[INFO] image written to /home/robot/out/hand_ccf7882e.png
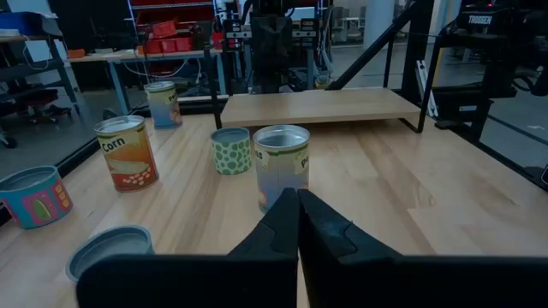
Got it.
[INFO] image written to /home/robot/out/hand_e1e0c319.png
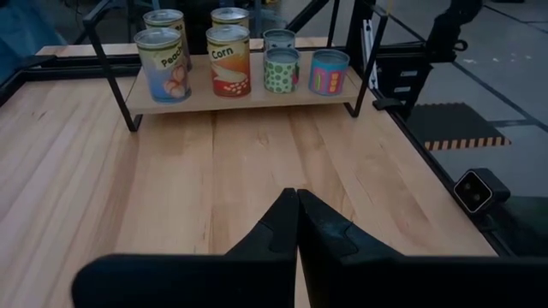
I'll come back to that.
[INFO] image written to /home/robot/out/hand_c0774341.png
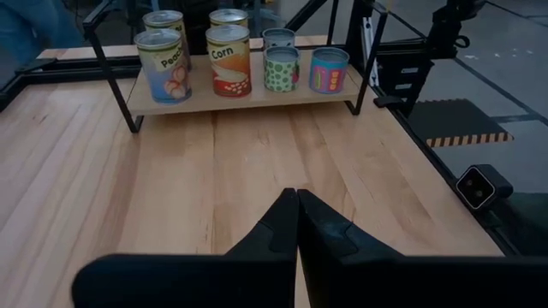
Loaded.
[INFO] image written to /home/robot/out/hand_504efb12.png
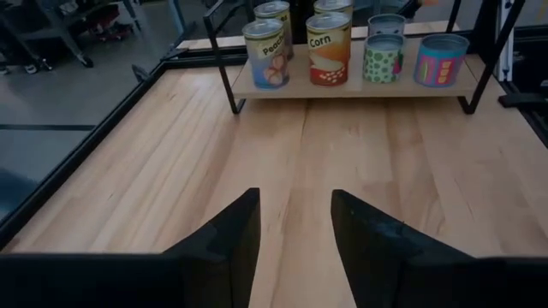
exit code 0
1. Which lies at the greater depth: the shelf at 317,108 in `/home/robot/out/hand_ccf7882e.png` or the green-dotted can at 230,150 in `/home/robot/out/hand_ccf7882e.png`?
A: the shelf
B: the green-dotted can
A
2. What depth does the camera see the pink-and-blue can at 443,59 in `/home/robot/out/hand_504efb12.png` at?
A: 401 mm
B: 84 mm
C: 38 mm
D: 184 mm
A
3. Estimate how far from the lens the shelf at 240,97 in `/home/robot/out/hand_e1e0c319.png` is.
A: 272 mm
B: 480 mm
B
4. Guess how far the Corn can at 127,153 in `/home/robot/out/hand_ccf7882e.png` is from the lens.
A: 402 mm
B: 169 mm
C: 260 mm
A
